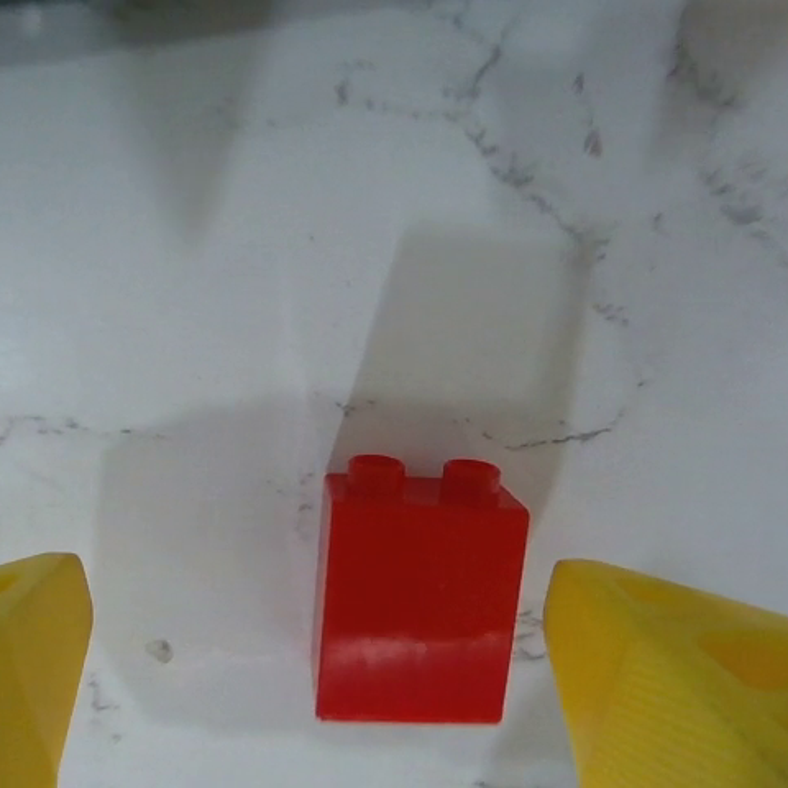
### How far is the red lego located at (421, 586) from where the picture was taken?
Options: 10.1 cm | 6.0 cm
10.1 cm

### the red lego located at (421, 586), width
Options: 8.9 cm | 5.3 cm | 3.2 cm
3.2 cm

